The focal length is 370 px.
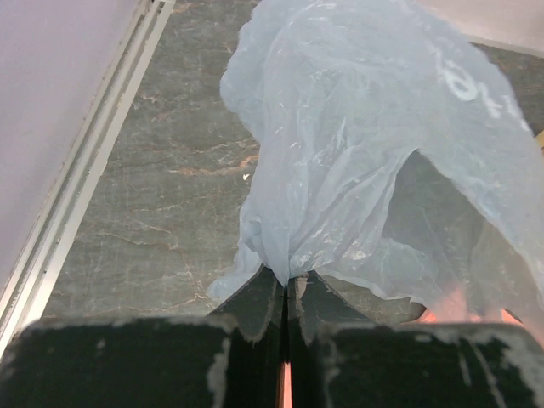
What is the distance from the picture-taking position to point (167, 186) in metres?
0.484

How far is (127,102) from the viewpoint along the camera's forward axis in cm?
52.6

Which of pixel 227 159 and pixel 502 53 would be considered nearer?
pixel 227 159

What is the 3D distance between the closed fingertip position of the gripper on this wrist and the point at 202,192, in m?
0.348

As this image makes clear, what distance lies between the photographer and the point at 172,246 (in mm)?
458

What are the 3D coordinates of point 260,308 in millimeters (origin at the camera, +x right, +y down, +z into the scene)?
(-2, 24, 83)

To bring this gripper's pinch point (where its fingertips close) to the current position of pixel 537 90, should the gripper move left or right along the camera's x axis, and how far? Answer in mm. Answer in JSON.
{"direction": "right", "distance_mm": 408}

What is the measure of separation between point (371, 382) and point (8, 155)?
522 millimetres

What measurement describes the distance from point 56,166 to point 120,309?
0.225m

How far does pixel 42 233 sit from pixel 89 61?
0.827 ft

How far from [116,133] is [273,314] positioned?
49.2 centimetres

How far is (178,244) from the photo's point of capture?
0.459 metres

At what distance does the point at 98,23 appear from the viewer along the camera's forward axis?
54.6 cm

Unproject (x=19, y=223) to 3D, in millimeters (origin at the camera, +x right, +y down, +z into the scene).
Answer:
(-318, 24, 479)

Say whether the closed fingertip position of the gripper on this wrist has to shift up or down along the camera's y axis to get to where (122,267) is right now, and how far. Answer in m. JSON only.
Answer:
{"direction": "down", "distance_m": 0.057}

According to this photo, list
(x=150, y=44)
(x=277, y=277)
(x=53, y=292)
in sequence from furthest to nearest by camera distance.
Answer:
(x=150, y=44)
(x=53, y=292)
(x=277, y=277)

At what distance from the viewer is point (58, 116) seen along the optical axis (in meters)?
0.506

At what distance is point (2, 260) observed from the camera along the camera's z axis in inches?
18.36

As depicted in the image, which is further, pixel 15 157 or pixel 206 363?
pixel 15 157

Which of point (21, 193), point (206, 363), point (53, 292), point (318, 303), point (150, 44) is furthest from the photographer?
point (150, 44)

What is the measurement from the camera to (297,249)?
0.430ft

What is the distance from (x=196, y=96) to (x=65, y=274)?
28.7 cm

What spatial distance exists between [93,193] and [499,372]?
514 mm

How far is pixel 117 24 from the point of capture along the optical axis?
23.07 inches

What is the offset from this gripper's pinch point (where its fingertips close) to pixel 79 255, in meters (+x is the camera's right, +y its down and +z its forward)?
(-0.237, 0.043, 0.304)

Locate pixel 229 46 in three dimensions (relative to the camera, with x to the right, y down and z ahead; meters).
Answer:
(-0.064, -0.240, 0.562)

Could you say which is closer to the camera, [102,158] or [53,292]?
[53,292]
